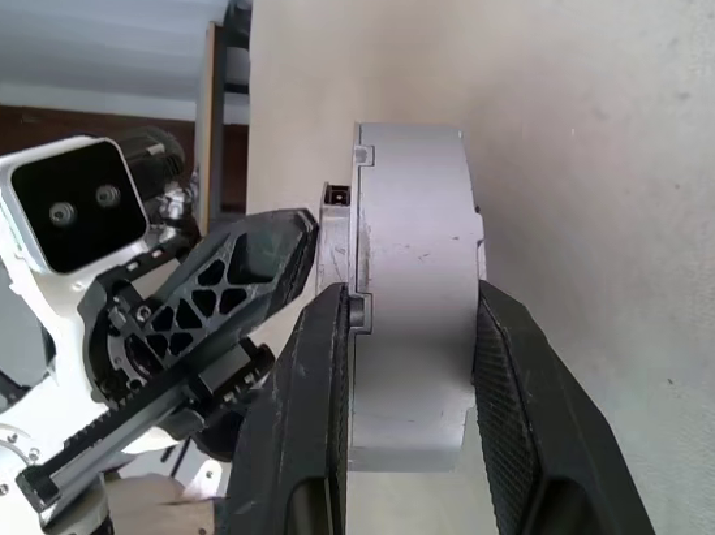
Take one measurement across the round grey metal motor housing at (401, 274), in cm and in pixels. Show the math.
Actual span ~ 7.3 cm
Edges: (401, 125), (401, 470)
Span in pixels = 470 - 125 = 345 px
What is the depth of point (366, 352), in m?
0.091
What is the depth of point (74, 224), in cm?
16.2
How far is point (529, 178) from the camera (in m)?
0.134
